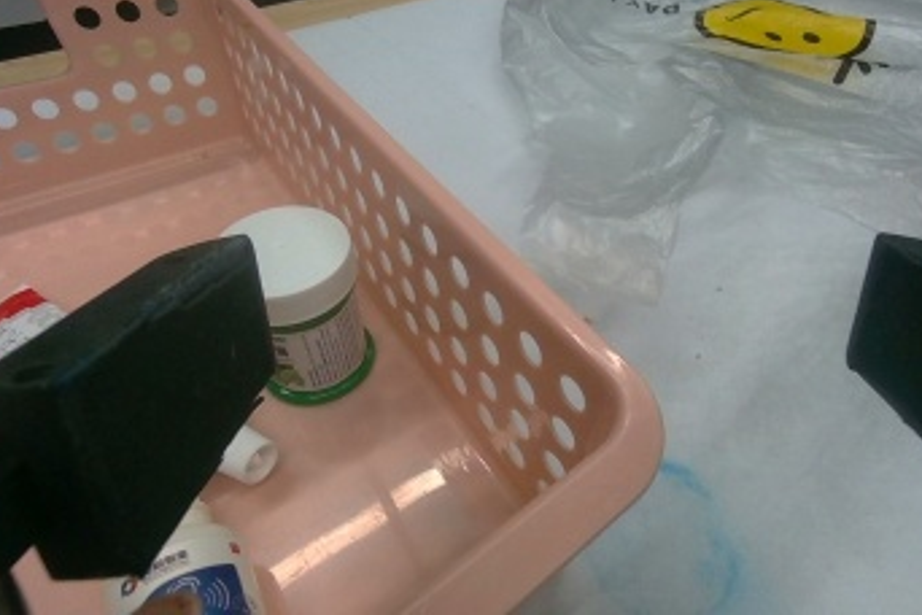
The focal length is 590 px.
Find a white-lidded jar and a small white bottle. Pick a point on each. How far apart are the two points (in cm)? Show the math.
White-lidded jar: at (297, 236), depth ≈ 17.5 cm
Small white bottle: at (200, 567), depth ≈ 13.4 cm
Gap in the image plane ≈ 8.1 cm
Depth gap = 17.5 − 13.4 = 4.1 cm
Straight-line distance = √(gap in the image plane² + depth gap²) = √(8.1² + 4.1²) = 9.1 cm
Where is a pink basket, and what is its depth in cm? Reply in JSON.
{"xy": [454, 476], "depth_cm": 18.3}
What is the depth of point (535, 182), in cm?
29.0
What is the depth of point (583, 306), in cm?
23.8
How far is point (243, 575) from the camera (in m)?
0.141
